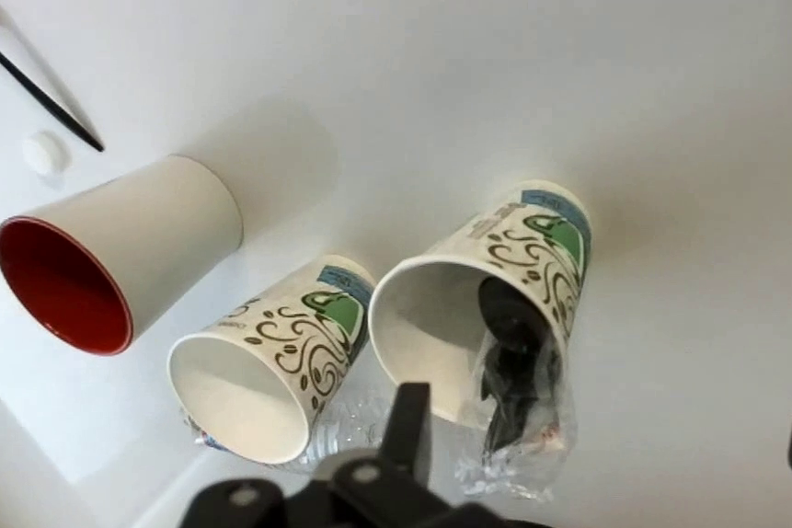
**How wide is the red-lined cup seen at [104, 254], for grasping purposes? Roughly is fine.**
8cm or so.

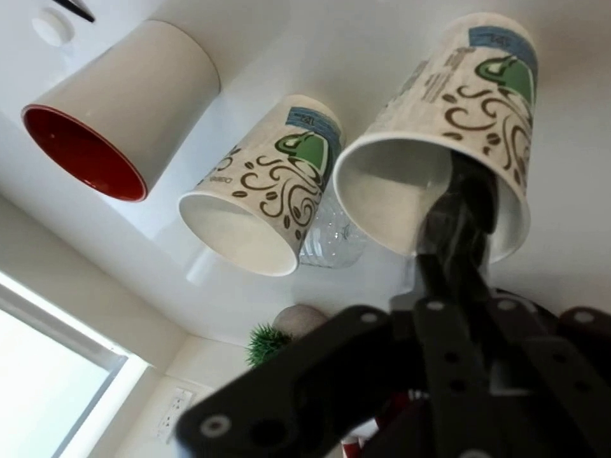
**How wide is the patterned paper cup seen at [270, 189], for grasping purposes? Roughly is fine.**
7cm or so.

